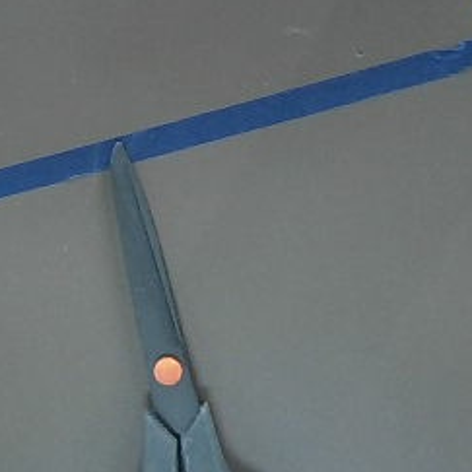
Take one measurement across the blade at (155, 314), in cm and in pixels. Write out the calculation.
Actual size ~ 10.2 cm
Opposite edges: (116, 146), (182, 430)
Size in pixels = sqrt((182 - 116)**2 + (430 - 146)**2) = 292 px
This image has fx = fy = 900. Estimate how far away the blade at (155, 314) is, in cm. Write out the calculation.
Depth = focal length * actual size / size in pixels = 900 * 10.2 / 292 = 31.4 cm
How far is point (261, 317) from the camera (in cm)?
31.5
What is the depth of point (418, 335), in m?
0.31
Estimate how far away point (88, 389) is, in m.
0.32
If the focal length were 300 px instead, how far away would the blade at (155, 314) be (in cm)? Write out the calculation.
Depth = focal length * actual size / size in pixels = 300 * 10.2 / 292 = 10.5 cm
